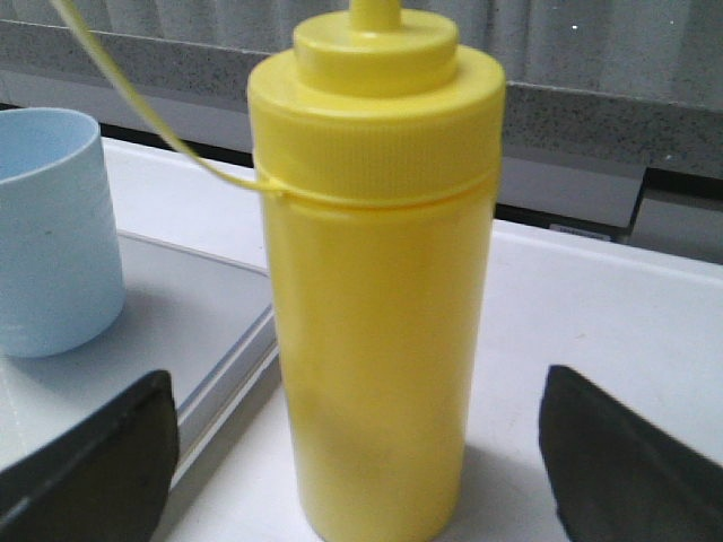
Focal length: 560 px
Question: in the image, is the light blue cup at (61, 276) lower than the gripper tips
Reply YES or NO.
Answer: NO.

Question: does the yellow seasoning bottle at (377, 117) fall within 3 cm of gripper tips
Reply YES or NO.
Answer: NO

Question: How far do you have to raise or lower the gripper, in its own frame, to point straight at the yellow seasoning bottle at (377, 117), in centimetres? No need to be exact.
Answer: Move the gripper 6 cm up.

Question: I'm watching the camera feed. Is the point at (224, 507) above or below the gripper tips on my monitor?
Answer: The point at (224, 507) appears below the gripper tips in the picture.

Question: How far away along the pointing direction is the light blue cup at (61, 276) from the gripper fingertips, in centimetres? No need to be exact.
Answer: Estimated 10 cm.

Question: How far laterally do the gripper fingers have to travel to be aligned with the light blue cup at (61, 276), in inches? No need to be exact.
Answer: I'd say 5 in to the left.

